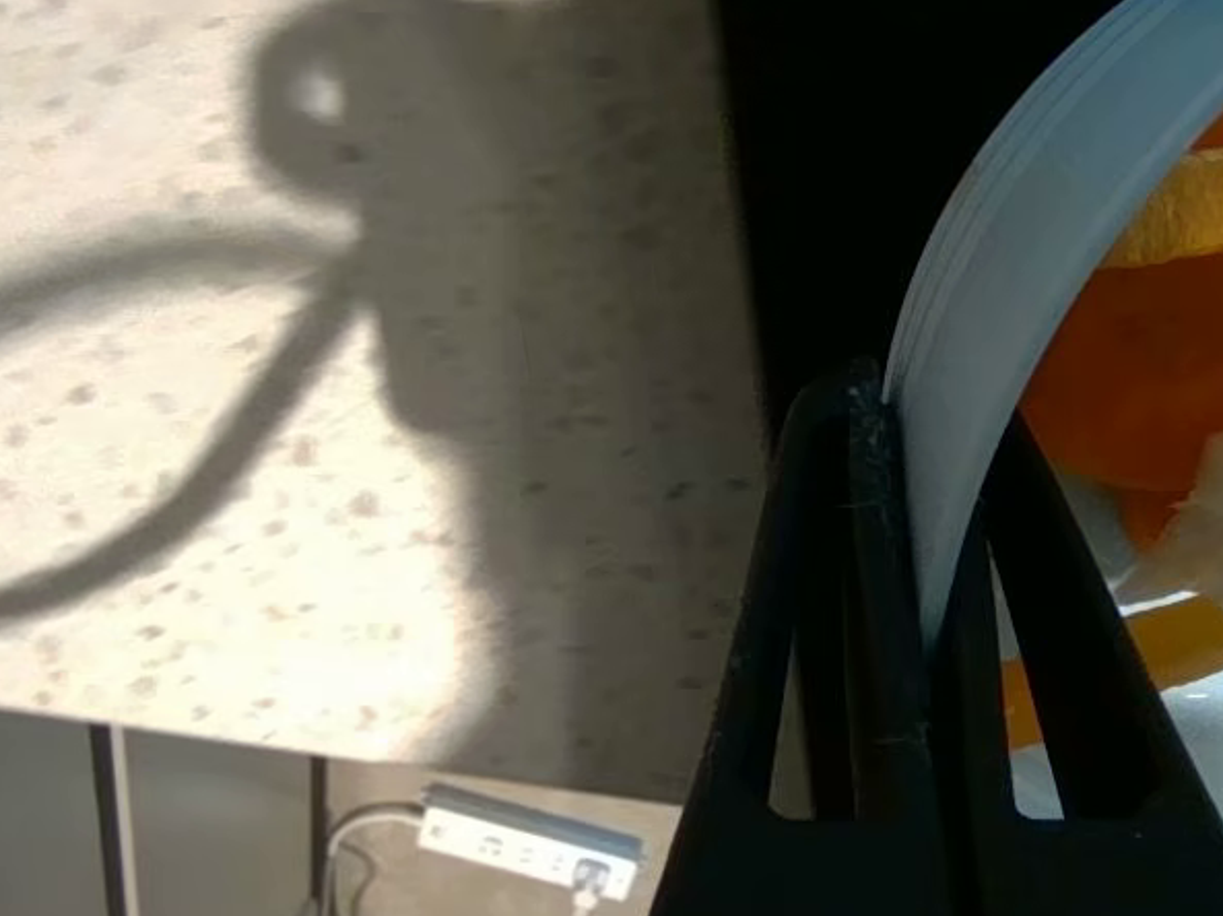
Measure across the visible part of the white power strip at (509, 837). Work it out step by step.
Real span ~ 20.9 cm
Opposite edges: (424, 814), (635, 871)
Span in the image = sqrt((635 - 424)**2 + (871 - 814)**2) = 219 px
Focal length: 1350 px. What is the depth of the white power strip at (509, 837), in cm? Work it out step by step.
Depth = focal length * real span / span in the image = 1350 * 20.9 / 219 = 128.8 cm
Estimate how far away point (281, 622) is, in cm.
20.1
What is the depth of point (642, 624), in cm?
19.6
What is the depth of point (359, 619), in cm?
20.0
